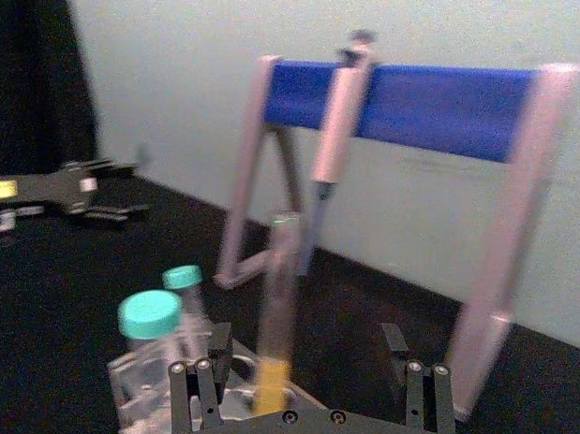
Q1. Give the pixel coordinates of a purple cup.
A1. This image doesn't seem to have a purple cup in it.

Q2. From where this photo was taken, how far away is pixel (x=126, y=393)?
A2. 9.7 inches

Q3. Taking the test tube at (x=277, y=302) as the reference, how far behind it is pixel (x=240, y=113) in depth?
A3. 15.6 inches

